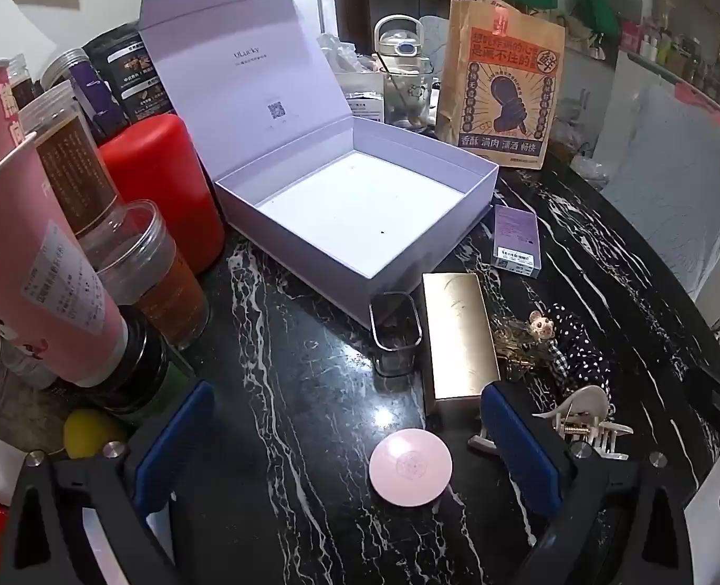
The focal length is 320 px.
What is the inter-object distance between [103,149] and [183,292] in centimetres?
15.0

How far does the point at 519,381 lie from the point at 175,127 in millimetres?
349

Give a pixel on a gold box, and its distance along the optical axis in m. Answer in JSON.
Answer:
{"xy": [459, 336], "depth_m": 0.206}

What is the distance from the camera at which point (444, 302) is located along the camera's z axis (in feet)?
0.735

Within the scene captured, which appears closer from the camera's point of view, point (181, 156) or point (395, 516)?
point (395, 516)

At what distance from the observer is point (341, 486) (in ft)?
0.594

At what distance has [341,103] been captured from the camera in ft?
1.282

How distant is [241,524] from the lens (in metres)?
0.161

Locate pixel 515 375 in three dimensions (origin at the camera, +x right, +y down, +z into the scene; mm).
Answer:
(120, 64, 222)

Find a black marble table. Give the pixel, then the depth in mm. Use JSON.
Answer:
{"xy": [293, 405], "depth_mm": 219}

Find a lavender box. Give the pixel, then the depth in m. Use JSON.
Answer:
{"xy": [356, 205], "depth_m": 0.355}

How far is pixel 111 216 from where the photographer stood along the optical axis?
17.3cm

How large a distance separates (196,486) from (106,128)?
316 mm

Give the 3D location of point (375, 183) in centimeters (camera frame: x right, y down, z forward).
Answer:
(2.0, -13.4, 38.3)

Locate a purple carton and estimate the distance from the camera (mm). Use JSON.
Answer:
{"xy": [518, 242], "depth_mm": 294}

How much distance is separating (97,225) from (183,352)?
13.0 cm

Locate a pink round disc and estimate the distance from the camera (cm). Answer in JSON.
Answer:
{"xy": [410, 466], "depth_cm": 16.9}

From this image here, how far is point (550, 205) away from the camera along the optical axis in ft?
1.182

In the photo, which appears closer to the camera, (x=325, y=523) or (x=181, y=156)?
(x=325, y=523)

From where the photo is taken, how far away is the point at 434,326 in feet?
0.697

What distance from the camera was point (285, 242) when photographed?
10.55 inches

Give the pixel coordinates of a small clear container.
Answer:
[396,334]

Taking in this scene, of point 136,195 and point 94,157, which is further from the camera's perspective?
point 136,195
